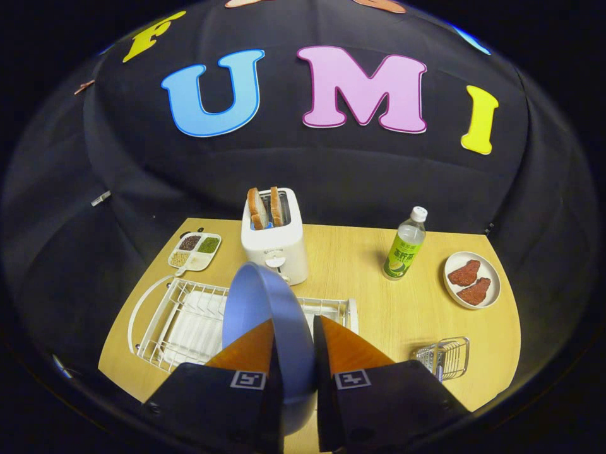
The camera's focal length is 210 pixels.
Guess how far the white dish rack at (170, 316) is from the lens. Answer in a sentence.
From the lens, the white dish rack at (170, 316) is about 37 cm away.
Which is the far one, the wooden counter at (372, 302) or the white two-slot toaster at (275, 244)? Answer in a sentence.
Ranking the wooden counter at (372, 302) and the white two-slot toaster at (275, 244) by depth, the farther comes out as the wooden counter.
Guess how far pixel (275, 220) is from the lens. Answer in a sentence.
Seen from the camera, pixel (275, 220) lies at a depth of 40 cm.
